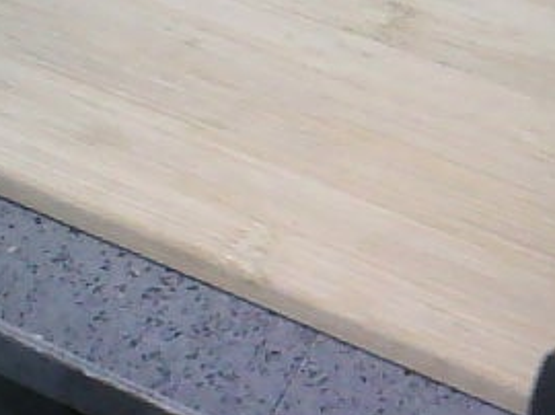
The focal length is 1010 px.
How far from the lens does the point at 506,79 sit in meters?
0.349

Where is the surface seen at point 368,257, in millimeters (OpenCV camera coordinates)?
(28, 15, 308)

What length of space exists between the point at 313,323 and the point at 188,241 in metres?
0.046

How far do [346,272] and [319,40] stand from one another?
98 mm

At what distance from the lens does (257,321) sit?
31.4cm

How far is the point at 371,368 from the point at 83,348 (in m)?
0.088

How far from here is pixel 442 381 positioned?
297 millimetres

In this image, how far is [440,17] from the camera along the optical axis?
0.368 m

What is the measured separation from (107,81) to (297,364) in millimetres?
121

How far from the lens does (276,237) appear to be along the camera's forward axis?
31.4cm

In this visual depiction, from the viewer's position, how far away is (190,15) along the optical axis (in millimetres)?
371

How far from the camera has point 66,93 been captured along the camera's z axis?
350 millimetres

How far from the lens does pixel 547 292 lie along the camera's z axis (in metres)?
0.299

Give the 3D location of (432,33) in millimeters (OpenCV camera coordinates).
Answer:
(56, -63, 363)

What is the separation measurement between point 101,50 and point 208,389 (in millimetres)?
131

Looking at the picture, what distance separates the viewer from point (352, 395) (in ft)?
0.981

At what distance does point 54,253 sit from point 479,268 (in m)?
0.136

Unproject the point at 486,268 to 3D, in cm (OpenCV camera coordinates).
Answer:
(6.3, 1.8, 30.4)
